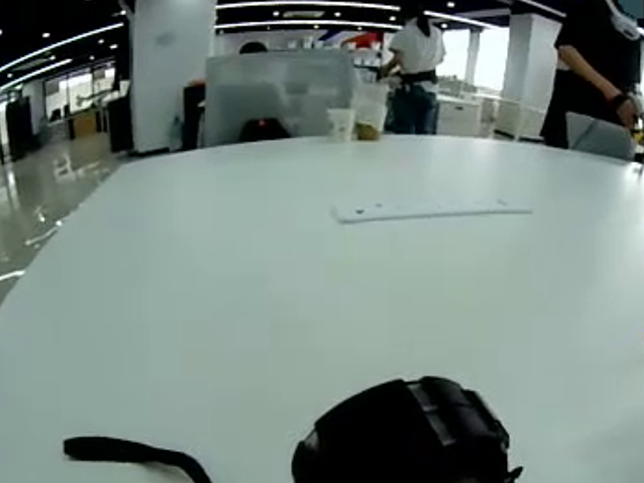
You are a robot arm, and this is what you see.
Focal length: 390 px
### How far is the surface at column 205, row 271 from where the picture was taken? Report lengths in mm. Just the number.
415

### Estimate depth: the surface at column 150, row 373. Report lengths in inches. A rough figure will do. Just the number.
11

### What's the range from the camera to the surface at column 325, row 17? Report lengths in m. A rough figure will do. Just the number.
6.00

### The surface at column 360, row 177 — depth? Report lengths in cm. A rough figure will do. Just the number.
72

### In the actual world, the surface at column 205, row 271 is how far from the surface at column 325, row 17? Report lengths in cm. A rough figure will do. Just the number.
683

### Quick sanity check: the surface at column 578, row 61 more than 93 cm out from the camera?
yes

